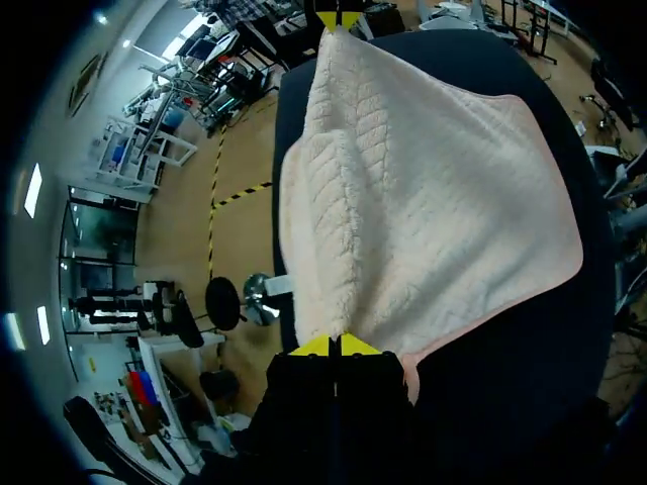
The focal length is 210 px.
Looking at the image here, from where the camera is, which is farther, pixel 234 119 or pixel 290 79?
pixel 234 119

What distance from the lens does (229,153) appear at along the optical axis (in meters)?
1.684

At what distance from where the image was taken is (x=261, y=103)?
1.589 meters

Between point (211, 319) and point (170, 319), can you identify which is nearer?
point (211, 319)

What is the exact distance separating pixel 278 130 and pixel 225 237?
1359mm

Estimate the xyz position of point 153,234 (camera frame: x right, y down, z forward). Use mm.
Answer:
(-2771, -231, 2468)

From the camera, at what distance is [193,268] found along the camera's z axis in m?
1.789

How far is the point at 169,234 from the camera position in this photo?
2139 mm

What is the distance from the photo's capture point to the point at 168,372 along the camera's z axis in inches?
82.26

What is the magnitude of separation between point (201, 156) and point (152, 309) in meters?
1.860

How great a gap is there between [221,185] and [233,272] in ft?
2.625

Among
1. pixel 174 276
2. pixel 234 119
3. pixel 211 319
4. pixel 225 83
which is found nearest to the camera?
pixel 211 319

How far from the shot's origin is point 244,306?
133.6 cm

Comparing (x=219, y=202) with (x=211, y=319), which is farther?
(x=219, y=202)

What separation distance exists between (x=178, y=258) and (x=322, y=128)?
8.258 ft

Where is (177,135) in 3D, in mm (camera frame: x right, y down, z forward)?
(-2618, -1935, 2545)

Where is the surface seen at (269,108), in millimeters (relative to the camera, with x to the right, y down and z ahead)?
(-547, -1242, 1529)

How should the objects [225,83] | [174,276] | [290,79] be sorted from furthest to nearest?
[174,276] → [225,83] → [290,79]

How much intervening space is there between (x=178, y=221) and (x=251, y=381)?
1.914 m

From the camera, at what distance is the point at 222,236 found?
1593 mm

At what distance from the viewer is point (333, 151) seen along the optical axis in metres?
0.137

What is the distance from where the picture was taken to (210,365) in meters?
1.573

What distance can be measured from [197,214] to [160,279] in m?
1.332
